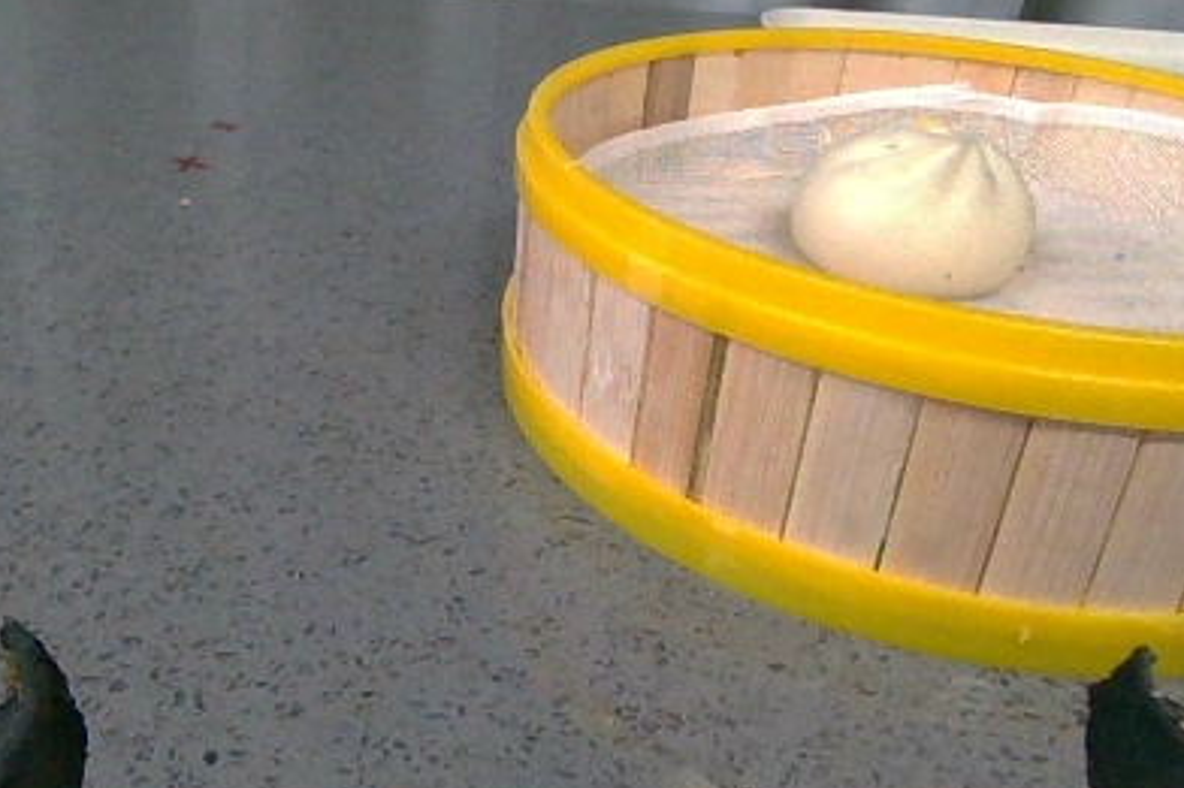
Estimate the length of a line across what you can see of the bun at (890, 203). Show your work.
True size ≈ 5.8 cm
Edge pixels: (802, 186), (1033, 233)
Size in pixels = √((1033 - 802)² + (233 - 186)²) = 236 px
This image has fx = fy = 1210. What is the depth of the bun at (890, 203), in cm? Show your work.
Distance from the camera = focal length × true size / size in pixels = 1210 × 5.8 / 236 = 29.7 cm
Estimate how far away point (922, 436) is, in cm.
20.4
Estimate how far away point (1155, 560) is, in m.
0.209
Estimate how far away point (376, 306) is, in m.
0.345
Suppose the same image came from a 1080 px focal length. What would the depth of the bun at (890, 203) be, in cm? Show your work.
Distance from the camera = focal length × true size / size in pixels = 1080 × 5.8 / 236 = 26.5 cm
